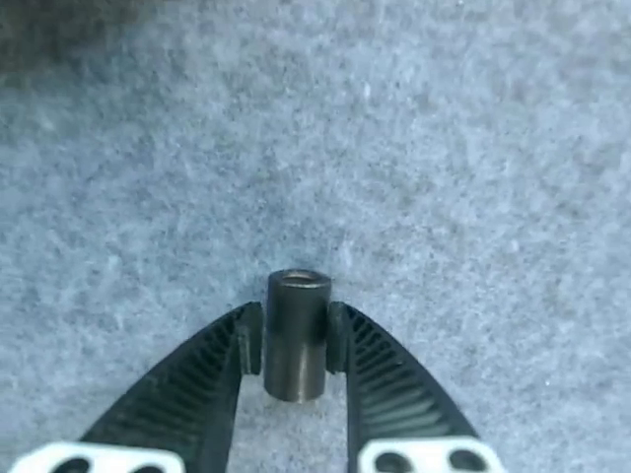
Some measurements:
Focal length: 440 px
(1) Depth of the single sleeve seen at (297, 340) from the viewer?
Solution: approx. 117 millimeters
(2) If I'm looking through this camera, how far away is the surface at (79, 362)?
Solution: approx. 138 millimeters
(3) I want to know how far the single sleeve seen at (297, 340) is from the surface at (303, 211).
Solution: approx. 37 millimeters
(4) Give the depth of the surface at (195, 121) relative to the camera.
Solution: approx. 126 millimeters
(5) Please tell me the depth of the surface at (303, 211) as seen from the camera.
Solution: approx. 129 millimeters
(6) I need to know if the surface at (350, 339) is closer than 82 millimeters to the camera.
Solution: no
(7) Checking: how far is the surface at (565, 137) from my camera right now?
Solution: approx. 126 millimeters
